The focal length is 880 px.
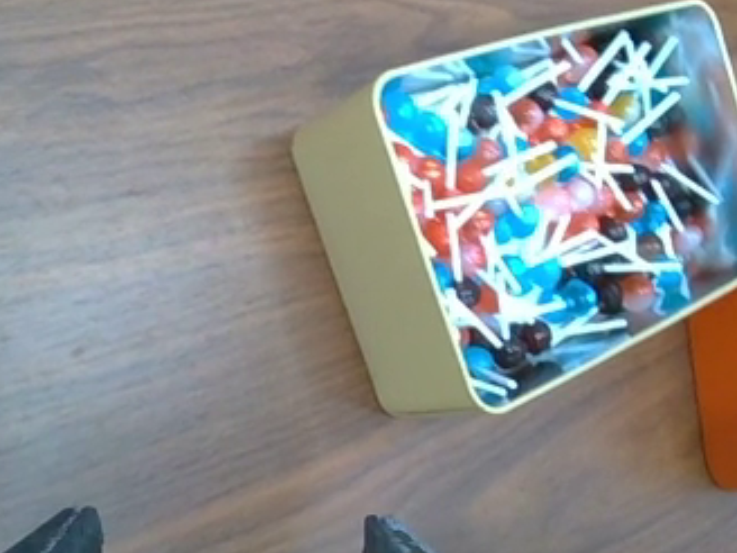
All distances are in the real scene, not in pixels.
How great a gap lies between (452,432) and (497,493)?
0.033 m

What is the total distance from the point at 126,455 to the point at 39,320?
0.049 metres

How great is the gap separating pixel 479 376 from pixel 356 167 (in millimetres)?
89

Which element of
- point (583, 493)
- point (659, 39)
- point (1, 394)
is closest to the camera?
point (1, 394)

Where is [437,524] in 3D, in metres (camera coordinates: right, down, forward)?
(0.026, 0.094, 0.327)

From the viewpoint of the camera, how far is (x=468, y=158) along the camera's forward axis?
1.154ft

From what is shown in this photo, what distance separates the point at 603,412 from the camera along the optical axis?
0.391m

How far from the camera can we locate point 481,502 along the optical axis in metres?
0.342

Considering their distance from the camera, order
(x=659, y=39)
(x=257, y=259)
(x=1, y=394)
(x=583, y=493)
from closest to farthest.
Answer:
(x=1, y=394) → (x=257, y=259) → (x=583, y=493) → (x=659, y=39)

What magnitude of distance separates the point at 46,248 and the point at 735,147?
0.294 meters

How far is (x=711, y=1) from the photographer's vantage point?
48.6 centimetres

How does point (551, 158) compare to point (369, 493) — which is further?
point (551, 158)

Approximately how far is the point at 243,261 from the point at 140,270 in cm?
3.8

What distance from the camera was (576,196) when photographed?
380 mm

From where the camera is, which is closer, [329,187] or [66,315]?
[66,315]

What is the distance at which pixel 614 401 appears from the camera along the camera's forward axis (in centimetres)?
39.6

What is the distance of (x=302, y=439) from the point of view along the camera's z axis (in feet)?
0.984

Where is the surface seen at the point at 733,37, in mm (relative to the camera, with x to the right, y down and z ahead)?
(189, -123, 494)

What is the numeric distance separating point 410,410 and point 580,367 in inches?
2.41

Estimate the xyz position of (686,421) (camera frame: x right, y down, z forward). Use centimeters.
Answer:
(14.9, 6.9, 42.3)

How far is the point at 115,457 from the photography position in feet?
0.855

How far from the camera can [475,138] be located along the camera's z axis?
35.4 cm

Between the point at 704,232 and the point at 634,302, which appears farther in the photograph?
the point at 704,232
